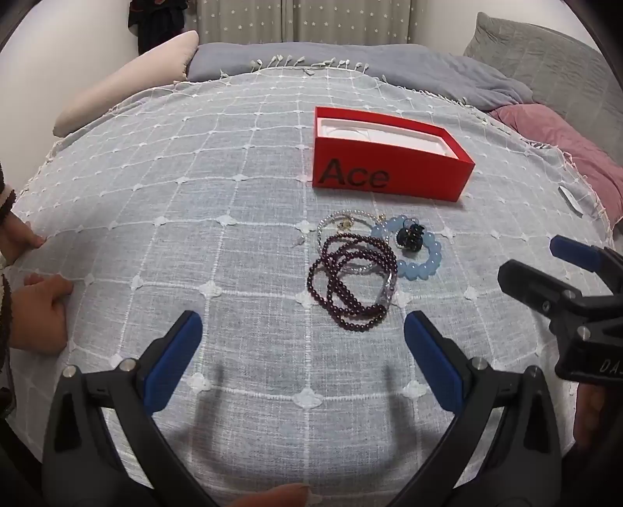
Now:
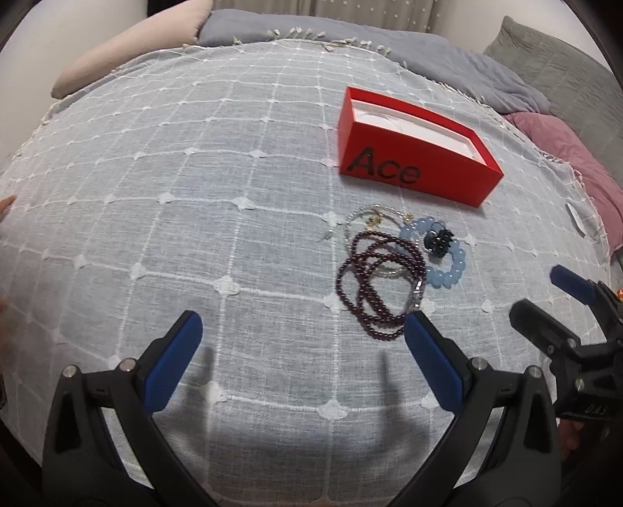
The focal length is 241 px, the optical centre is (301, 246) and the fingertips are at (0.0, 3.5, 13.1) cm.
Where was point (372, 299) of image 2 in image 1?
[342, 293]
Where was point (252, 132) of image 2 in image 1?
[235, 159]
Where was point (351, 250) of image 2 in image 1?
[322, 252]
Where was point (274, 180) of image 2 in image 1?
[253, 198]
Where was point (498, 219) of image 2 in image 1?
[480, 210]
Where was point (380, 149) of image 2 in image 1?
[345, 159]
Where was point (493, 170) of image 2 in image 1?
[464, 162]
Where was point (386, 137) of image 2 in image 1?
[351, 147]
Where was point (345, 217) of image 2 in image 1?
[317, 224]
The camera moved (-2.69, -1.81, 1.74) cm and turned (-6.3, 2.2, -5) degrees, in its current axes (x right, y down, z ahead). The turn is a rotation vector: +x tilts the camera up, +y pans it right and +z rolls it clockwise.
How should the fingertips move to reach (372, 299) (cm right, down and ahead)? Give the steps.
In image 1: (342, 293)
Lens distortion: small
With the camera's turn undone = (342, 293) rotated by (6.3, -2.2, 5) degrees = (329, 269)
Disparity in x = 329 - 372 = -43 px
Pixels from centre = 329 - 301 = 28 px
Depth = (focal length * move right - pixels from centre * move ahead) / disparity = (241 * (-2.69) - 28 * 1.74) / (-43) = (-648.29 - 48.72) / (-43) = -697.01 / (-43) = 16.2 cm
Right of the camera ≈ 5.1 cm
Down from the camera ≈ 3.8 cm
From the fingertips = (right, down, depth) - fingertips = (5.1, 3.8, 16.2) - (0.0, 3.5, 13.1) = (5.1, 0.3, 3.1) cm
Between the fingers? no
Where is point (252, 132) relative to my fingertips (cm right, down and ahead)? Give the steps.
In image 1: (235, 159)
Lens distortion: small
With the camera's turn undone = (235, 159) rotated by (6.3, -2.2, 5) degrees = (231, 120)
Disparity in x = 231 - 252 = -21 px
Pixels from centre = 231 - 301 = -70 px
Depth = (focal length * move right - pixels from centre * move ahead) / disparity = (241 * (-2.69) - (-70) * 1.74) / (-21) = (-648.29 - (-121.8)) / (-21) = -526.49 / (-21) = 25.1 cm
Right of the camera ≈ -5.6 cm
Down from the camera ≈ -13.1 cm
From the fingertips = (right, down, depth) - fingertips = (-5.6, -13.1, 25.1) - (0.0, 3.5, 13.1) = (-5.6, -16.6, 12.0) cm
Between the fingers? no
